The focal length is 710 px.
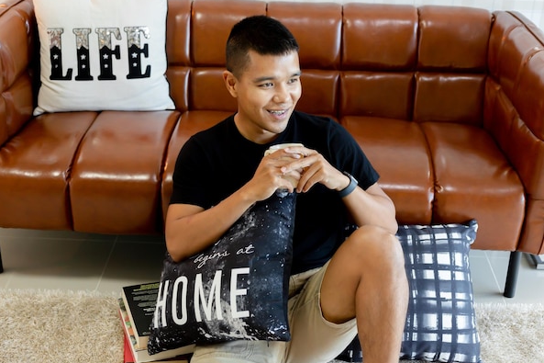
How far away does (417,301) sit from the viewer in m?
2.17

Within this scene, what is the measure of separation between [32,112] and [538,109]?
1864mm

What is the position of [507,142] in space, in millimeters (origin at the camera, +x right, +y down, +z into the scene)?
(824, -135, 2481)

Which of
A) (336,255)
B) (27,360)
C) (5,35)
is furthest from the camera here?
(5,35)

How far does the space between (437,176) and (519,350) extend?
0.61m

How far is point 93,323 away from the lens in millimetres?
2324

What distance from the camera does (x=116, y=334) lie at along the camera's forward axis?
2269mm

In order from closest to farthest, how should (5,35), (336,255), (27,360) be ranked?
(336,255) → (27,360) → (5,35)

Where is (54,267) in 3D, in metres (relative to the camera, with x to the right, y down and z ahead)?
(-0.80, 0.32, 2.63)

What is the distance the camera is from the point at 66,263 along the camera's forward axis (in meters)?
2.66

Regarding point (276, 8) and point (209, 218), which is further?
point (276, 8)

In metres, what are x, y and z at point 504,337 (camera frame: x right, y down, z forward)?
(0.75, 0.50, 2.29)

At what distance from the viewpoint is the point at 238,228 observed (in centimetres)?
184

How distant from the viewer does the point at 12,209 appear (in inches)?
94.9

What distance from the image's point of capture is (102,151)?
2.45m

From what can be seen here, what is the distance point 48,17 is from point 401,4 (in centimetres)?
146

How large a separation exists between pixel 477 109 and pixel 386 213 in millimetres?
1085

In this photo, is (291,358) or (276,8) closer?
(291,358)

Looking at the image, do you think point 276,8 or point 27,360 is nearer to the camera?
point 27,360

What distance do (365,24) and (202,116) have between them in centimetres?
74

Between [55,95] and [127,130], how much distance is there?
0.37 metres

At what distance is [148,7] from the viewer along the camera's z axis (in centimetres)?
275

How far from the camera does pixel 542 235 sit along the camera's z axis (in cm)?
235
